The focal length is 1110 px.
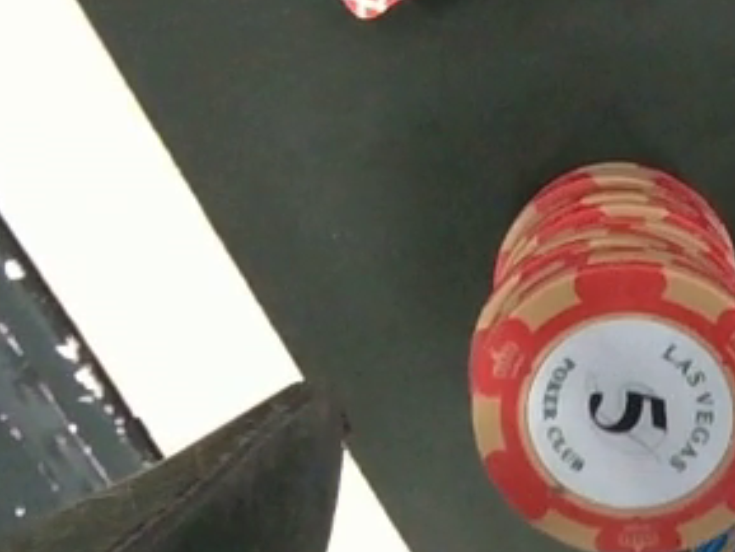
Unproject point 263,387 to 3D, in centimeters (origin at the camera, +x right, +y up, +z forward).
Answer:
(-1.9, -2.2, 22.3)

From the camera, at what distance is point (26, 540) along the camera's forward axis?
99mm

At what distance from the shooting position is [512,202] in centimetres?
19.9

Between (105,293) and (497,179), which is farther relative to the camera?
(105,293)

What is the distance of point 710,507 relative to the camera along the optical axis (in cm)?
13.5

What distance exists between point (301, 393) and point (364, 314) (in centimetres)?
7.4

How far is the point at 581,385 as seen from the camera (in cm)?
13.5

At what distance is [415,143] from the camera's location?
200 millimetres

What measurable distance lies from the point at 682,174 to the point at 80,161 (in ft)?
0.361

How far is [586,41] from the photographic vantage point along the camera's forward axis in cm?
18.7

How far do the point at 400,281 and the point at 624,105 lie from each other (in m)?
0.053

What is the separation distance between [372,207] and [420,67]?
2.7 cm

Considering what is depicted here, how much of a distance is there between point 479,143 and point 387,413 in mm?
56

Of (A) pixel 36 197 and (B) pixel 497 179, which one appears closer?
(B) pixel 497 179

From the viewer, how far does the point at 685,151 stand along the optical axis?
0.188 metres

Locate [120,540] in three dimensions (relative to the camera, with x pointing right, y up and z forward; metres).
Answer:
(-0.019, -0.021, 0.096)

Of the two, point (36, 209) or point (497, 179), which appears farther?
point (36, 209)

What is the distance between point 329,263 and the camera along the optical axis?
8.32 inches

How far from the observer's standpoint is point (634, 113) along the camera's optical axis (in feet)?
0.617

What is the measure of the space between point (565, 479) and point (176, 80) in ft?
0.357

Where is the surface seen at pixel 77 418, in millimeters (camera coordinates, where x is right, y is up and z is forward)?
(-54, -28, 232)
